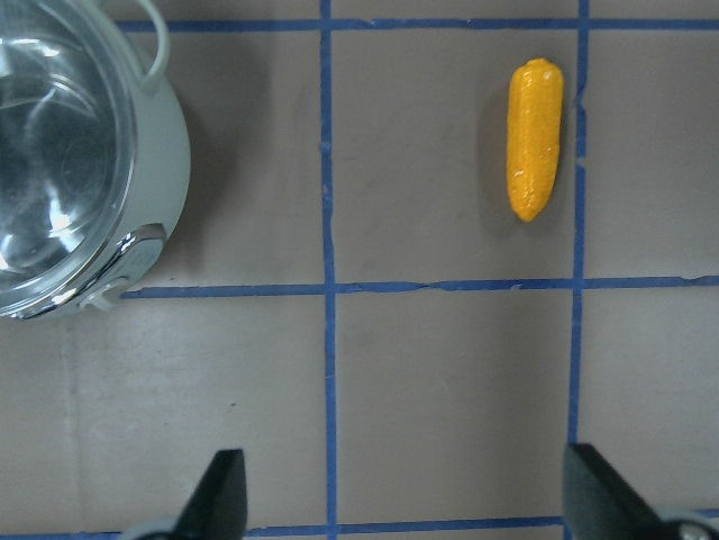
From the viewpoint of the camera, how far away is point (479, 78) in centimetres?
47.3

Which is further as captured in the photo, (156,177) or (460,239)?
(460,239)

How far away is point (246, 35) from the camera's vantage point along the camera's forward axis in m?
0.463

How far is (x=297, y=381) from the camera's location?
49.4 cm

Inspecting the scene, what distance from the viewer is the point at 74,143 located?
1.405ft

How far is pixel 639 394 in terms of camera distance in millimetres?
507

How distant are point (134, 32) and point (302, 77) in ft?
0.506

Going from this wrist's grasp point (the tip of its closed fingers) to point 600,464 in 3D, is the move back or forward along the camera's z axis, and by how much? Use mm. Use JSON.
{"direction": "back", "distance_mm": 29}

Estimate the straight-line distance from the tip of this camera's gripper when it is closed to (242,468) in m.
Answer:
0.049

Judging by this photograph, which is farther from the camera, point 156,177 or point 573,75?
point 573,75

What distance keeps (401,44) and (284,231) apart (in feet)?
0.654

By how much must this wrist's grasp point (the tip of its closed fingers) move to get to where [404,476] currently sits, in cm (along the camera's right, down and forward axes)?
(2.7, 14.5, 34.7)

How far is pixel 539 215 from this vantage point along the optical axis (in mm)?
488

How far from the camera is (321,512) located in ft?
1.664

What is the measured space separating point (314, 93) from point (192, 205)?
0.150m

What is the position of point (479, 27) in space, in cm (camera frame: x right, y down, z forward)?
(10.2, -21.6, 46.9)

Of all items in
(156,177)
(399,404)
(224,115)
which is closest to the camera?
(156,177)

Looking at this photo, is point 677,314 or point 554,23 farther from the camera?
point 677,314

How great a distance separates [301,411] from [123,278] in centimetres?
20.7

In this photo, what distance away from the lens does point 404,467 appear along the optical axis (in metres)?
0.506

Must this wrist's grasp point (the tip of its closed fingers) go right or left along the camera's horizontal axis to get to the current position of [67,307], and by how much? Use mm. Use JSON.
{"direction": "left", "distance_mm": 228}

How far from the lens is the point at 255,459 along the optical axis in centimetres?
50.0

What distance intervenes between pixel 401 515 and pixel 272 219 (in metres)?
0.314

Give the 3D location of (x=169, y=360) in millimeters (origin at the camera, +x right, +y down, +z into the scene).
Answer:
(-186, 88, 488)

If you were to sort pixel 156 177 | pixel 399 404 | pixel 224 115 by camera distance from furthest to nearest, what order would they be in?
pixel 399 404, pixel 224 115, pixel 156 177

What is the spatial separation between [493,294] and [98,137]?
373 millimetres

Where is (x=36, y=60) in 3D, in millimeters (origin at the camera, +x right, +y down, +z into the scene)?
(-263, -164, 411)
